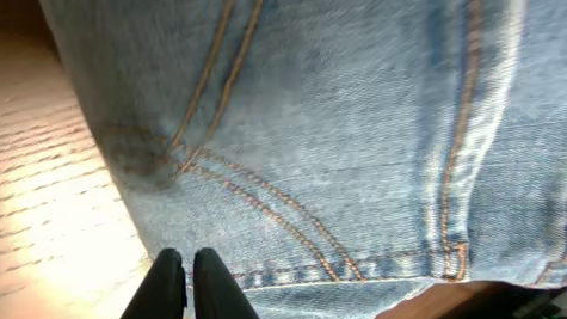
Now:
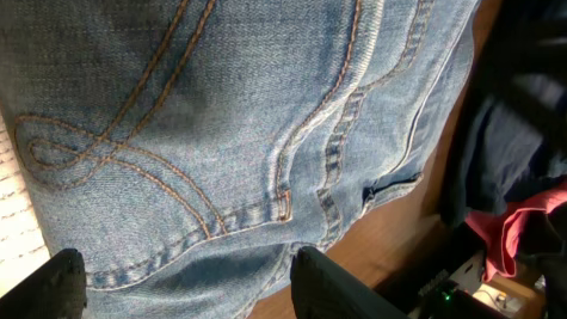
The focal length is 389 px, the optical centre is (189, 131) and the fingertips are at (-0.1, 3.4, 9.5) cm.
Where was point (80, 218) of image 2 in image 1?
[169, 220]
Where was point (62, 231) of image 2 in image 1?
[155, 231]
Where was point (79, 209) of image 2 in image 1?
[167, 212]
